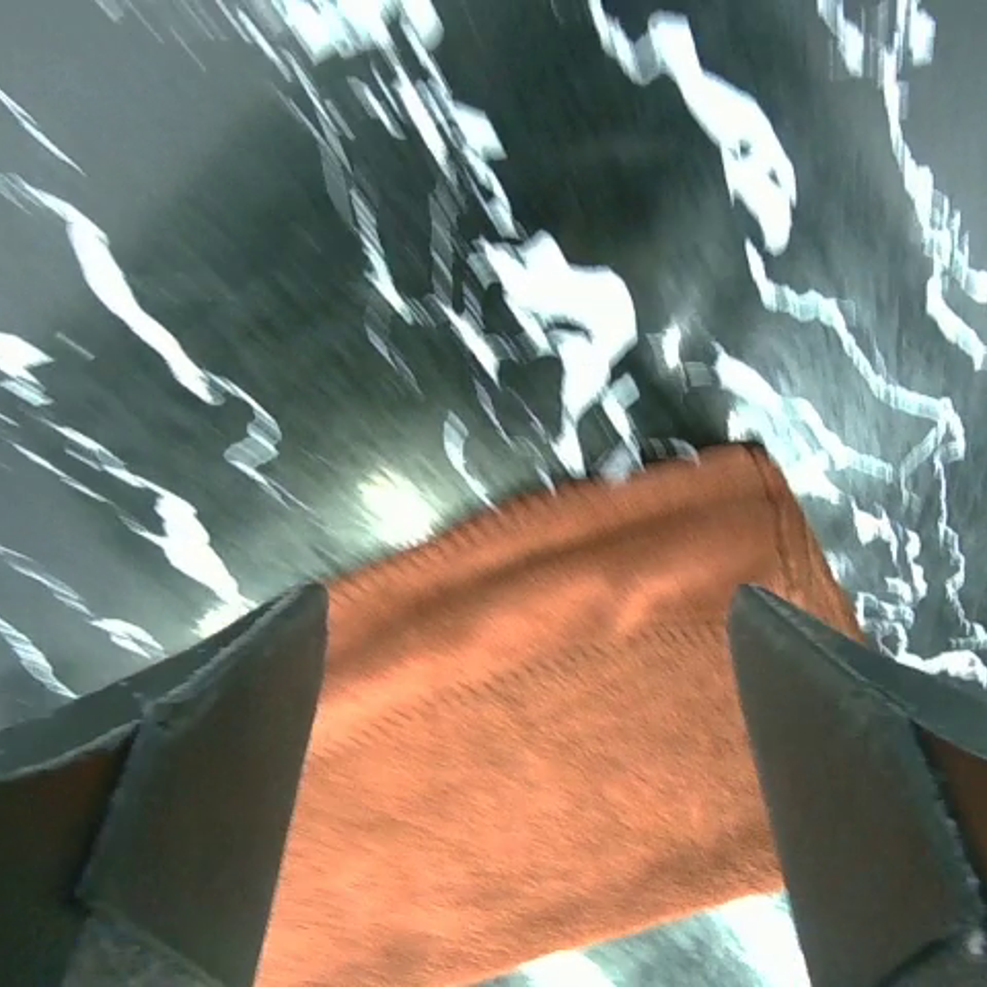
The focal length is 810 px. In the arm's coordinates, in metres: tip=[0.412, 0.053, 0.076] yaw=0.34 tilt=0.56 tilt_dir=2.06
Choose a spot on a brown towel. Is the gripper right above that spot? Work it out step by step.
Brown towel: at (533, 786)
Spot straight below the gripper: (552, 495)
Gap right in the picture ≈ -0.007 m
Gap up in the picture ≈ -0.094 m
Picture right, in the arm's axes = (cos(yaw), sin(yaw)) = (cos(0.34), sin(0.34)) = (0.943, 0.333)
Picture up, in the arm's axes = (-sin(yaw), cos(yaw)) = (-0.333, 0.943)
Move = gap right × picture right + gap up × picture up = -0.007 × (0.943, 0.333) + (-0.094) × (-0.333, 0.943) = (0.025, -0.091) m
New position = tip + move = (0.412, 0.053) + (0.025, -0.091) = (0.437, -0.038) m
Length of the move = √(0.025² + (-0.091)²) = 0.094 m
Lined up (within 0.02 m)? 0.094 ≥ 0.02, so no
